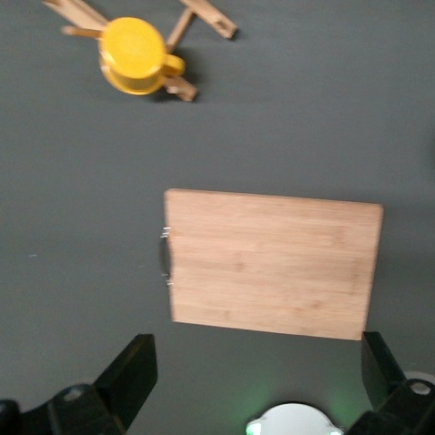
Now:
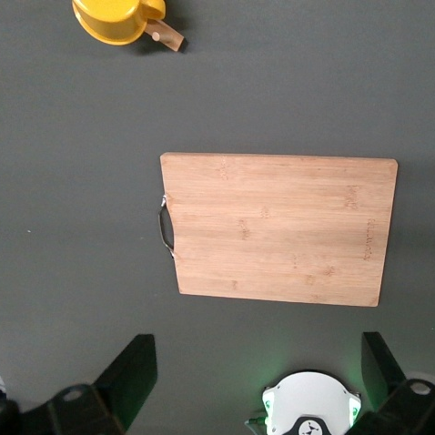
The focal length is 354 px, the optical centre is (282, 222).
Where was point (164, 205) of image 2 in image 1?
[167, 236]
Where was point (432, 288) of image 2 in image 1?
[413, 324]
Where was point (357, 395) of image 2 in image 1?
[341, 428]
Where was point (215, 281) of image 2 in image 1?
[208, 311]
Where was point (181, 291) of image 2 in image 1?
[175, 319]
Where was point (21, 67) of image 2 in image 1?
[45, 107]
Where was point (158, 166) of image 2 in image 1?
[162, 200]
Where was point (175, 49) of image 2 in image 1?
[187, 99]
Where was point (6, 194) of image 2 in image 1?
[15, 219]
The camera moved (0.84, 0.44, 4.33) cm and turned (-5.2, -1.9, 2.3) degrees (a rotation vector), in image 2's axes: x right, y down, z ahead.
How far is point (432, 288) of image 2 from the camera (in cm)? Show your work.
Same point in image 1: (413, 324)
Lens distortion: small
Without the rotation = (413, 324) rotated by (5.2, 1.9, -2.3) degrees = (427, 286)
Shift in x = 427 − 432 = -5 px, too small to triangulate
Depth ≈ 55.5 cm
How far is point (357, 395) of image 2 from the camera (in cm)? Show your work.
Same point in image 1: (341, 428)
Lens distortion: small
Without the rotation = (341, 428) rotated by (5.2, 1.9, -2.3) degrees = (357, 386)
Shift in y = 386 − 395 = -9 px, too small to triangulate
Depth ≈ 66.1 cm
